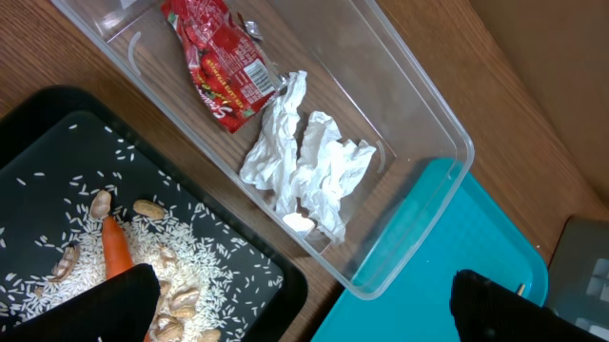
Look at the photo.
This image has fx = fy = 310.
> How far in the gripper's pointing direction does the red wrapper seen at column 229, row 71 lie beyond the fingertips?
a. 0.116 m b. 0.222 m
b
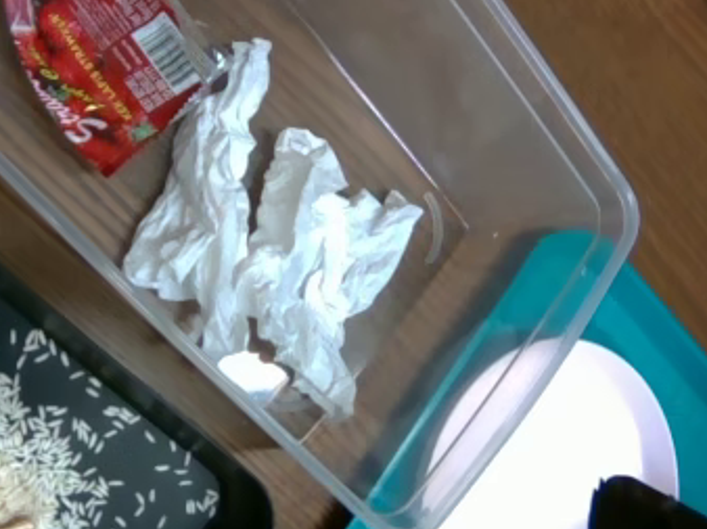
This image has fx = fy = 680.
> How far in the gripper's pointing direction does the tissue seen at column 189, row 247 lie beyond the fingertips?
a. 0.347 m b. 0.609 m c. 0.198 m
c
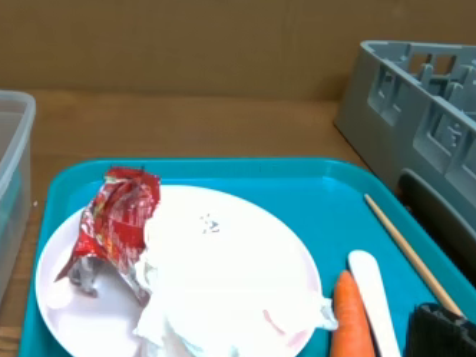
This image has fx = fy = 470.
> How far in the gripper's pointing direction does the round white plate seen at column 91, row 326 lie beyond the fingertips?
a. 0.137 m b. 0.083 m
a
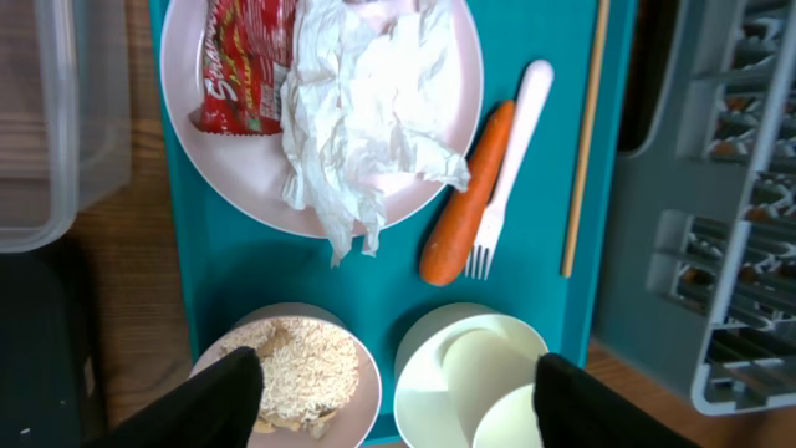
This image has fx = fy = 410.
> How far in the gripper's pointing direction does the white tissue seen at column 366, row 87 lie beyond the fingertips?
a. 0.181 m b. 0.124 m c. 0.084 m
a
